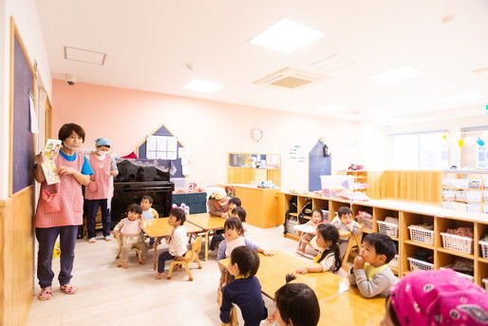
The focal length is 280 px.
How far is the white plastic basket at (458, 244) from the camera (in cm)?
290.5
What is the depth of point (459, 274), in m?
2.857
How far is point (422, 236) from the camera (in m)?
3.221
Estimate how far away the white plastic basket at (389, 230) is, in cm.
355.0
